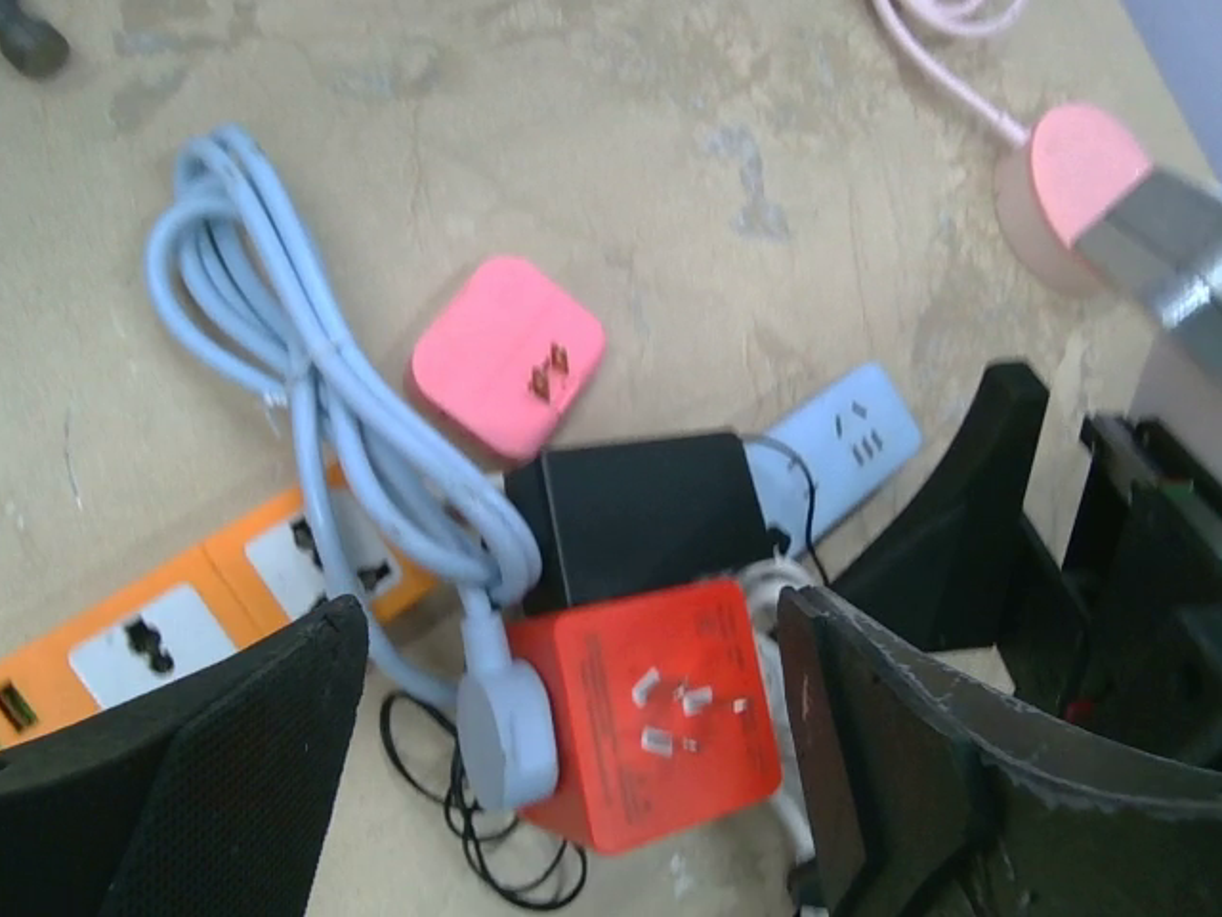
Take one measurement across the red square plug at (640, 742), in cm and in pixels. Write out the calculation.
True size ≈ 5.9 cm
Edges: (612, 602), (660, 836)
Size in pixels = √((660 - 612)² + (836 - 602)²) = 239 px
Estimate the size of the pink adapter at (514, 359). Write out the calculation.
True size ≈ 5.5 cm
Edges: (445, 307), (572, 403)
Size in pixels = √((572 - 445)² + (403 - 307)²) = 159 px
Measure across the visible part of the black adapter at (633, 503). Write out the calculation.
True size ≈ 4.2 cm
Edges: (621, 443), (651, 589)
Size in pixels = √((651 - 621)² + (589 - 443)²) = 149 px
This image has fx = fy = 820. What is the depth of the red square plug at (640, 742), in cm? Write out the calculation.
Distance from the camera = focal length · true size / size in pixels = 820 · 5.9 / 239 = 20.2 cm
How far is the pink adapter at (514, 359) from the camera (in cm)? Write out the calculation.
Distance from the camera = focal length · true size / size in pixels = 820 · 5.5 / 159 = 28.4 cm
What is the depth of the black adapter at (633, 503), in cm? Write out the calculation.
Distance from the camera = focal length · true size / size in pixels = 820 · 4.2 / 149 = 23.1 cm
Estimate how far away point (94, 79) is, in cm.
26.9
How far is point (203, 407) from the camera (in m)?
0.263
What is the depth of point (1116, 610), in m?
0.192
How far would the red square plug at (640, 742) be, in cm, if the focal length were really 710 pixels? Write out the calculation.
Distance from the camera = focal length · true size / size in pixels = 710 · 5.9 / 239 = 17.5 cm
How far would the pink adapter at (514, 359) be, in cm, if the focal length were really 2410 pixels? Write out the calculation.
Distance from the camera = focal length · true size / size in pixels = 2410 · 5.5 / 159 = 83.4 cm
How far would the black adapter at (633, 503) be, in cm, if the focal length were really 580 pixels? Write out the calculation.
Distance from the camera = focal length · true size / size in pixels = 580 · 4.2 / 149 = 16.3 cm
